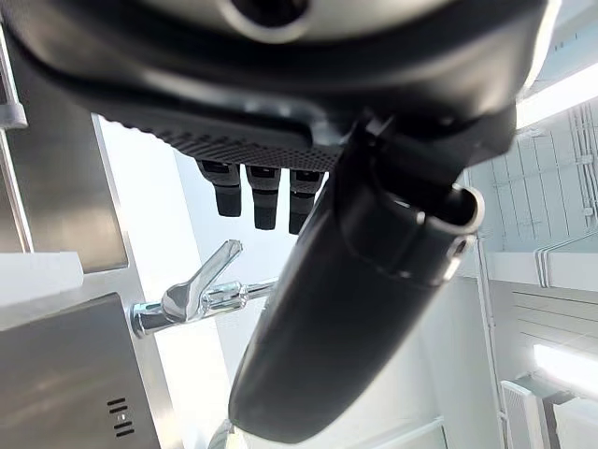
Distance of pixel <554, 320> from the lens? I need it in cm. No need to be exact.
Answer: 217 centimeters, roughly.
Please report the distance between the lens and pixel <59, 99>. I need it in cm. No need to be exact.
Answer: I'd say 34 centimeters.
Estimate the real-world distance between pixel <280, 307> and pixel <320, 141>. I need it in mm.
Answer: Roughly 37 millimeters.
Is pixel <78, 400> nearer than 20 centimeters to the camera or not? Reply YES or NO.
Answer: NO
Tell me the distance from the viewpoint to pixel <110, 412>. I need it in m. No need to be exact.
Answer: Its depth is about 0.32 meters.
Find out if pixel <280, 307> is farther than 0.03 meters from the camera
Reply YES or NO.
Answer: YES
